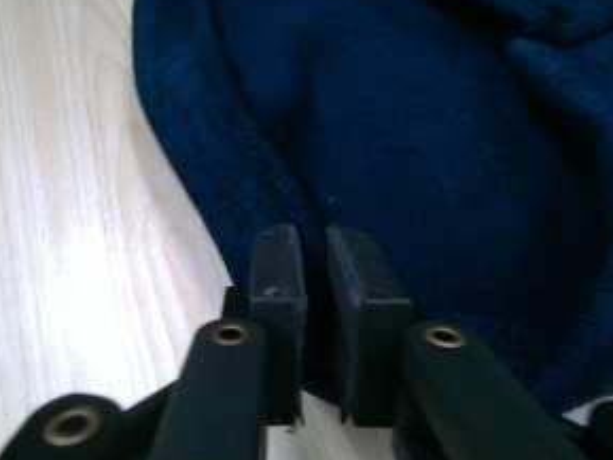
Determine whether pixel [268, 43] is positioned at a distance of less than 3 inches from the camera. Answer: no
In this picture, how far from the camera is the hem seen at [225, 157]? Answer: 5.2 inches
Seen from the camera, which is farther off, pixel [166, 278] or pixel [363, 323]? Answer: pixel [166, 278]
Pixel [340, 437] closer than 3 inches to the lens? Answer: no
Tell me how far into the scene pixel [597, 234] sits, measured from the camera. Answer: 4.6 inches
